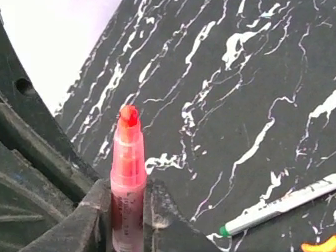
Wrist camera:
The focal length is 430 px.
Check if the point at <304, 13> is closer to camera than the slim white pen at <301, 196>. Write 1 for yes and 0 for no.
Answer:
0
camera to the point at <192, 222> distance pls
Answer:
38 cm
Nearer to camera: the point at <286, 219>, or the point at <77, 36>?
Answer:
the point at <286, 219>
Quick check: how far is the point at <192, 222> from the slim white pen at <301, 196>?
Answer:
11 cm
